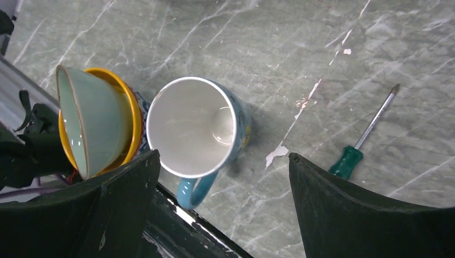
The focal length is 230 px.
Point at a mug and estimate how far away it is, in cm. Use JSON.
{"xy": [196, 126], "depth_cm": 26.0}
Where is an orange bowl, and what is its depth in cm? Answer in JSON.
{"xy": [135, 118], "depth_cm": 24.0}
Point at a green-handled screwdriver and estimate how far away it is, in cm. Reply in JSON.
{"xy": [347, 160], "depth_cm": 22.8}
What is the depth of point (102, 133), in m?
0.219
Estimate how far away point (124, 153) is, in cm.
25.3
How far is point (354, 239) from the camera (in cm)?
6.9
